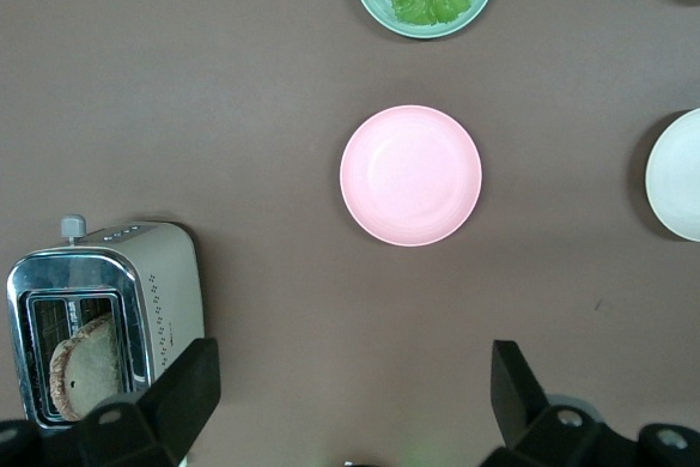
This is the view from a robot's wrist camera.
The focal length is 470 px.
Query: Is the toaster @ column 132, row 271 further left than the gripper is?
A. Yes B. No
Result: A
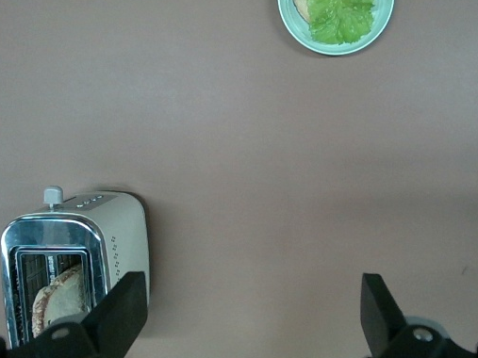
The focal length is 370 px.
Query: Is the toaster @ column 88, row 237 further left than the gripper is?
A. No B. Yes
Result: B
